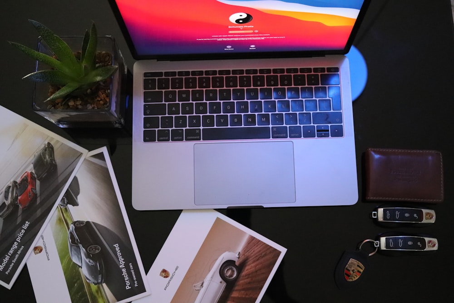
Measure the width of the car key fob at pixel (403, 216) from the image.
2.1 cm

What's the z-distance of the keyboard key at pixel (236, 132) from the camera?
68.6 cm

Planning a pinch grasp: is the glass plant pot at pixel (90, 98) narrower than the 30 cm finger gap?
yes

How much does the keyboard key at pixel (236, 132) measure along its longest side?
9.3 cm

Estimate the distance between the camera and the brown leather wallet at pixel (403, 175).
67.7 cm

